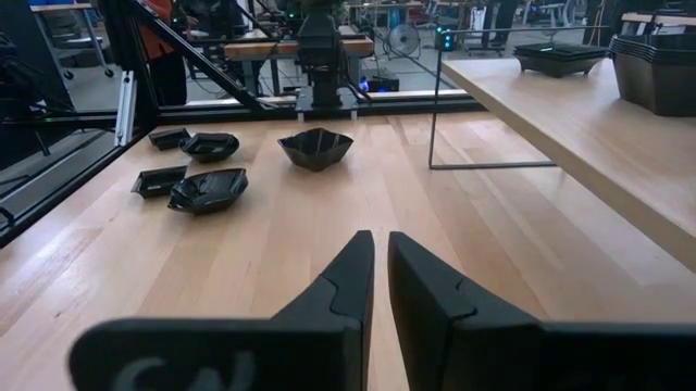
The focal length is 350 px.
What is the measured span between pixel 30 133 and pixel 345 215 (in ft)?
2.30

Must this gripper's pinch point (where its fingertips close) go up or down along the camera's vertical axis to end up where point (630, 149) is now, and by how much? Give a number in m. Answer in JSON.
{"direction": "up", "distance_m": 0.052}

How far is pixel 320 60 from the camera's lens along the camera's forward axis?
0.66 m

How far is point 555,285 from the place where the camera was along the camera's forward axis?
0.32 metres

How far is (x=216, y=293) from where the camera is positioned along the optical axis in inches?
12.59

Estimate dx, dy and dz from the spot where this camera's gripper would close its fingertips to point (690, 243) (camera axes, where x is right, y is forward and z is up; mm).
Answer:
(143, 47, -2)

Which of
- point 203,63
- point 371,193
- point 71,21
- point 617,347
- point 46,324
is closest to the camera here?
point 617,347

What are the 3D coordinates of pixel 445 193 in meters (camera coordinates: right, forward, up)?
(0.128, 0.462, 0.005)

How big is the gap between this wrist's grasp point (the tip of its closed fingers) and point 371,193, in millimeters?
360

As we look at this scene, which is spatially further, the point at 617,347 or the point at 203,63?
the point at 203,63

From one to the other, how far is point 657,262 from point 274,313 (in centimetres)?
36.5

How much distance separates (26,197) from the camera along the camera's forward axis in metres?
0.48

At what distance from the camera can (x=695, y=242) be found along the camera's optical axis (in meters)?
0.15

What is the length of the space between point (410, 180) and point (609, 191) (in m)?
0.30

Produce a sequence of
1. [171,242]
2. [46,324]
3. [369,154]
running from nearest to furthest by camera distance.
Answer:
1. [46,324]
2. [171,242]
3. [369,154]

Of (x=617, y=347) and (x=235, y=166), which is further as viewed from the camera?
(x=235, y=166)

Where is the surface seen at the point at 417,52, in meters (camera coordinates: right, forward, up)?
(0.709, 3.568, 1.471)

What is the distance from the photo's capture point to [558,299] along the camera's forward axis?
302mm

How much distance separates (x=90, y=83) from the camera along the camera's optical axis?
288.6cm

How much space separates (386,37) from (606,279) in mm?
3585

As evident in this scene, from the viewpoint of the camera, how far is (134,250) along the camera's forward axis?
0.38 meters

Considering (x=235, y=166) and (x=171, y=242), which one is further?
(x=235, y=166)

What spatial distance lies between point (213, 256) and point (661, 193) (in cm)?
36.0

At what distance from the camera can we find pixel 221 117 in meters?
0.74

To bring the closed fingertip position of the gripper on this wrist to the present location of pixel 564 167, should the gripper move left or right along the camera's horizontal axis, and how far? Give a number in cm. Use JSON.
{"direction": "right", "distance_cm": 14.6}

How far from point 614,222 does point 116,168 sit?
2.297 feet

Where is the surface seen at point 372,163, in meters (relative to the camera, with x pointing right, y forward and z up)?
(0.039, 0.550, 0.053)
